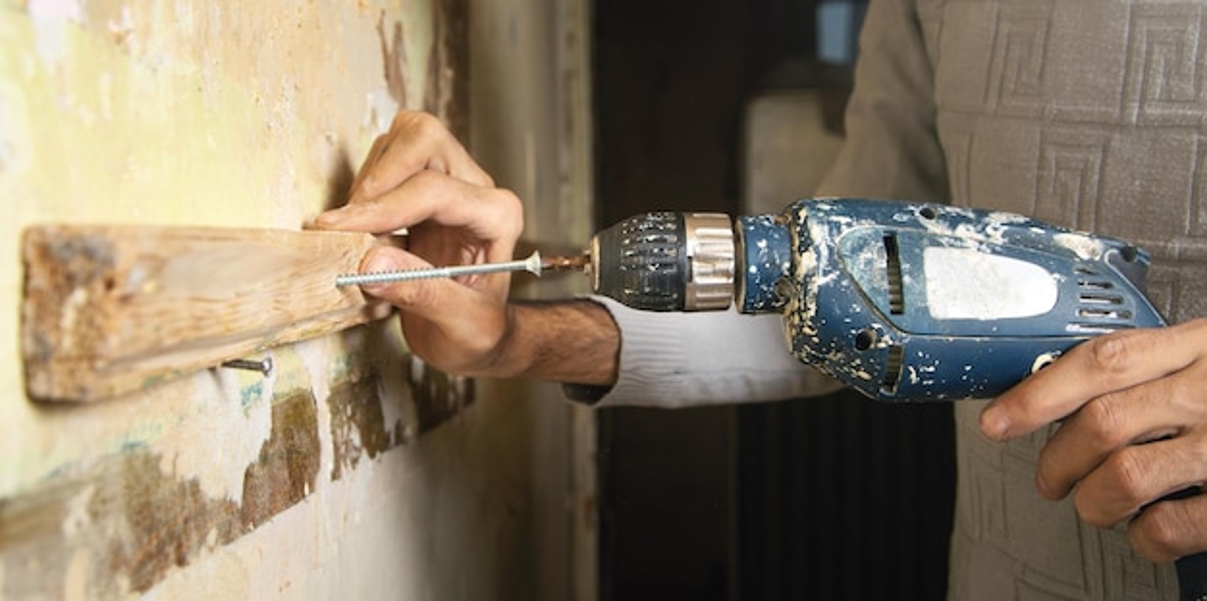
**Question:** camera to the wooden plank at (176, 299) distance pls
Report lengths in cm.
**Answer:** about 52.7 cm

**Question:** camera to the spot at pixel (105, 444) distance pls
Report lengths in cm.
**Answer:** about 54.0 cm

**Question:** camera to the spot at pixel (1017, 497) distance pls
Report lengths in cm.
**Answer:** about 82.6 cm

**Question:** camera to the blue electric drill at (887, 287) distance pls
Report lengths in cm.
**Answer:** about 68.3 cm

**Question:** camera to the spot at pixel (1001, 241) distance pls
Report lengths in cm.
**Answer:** about 69.8 cm

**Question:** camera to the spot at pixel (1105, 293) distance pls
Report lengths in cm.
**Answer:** about 69.7 cm

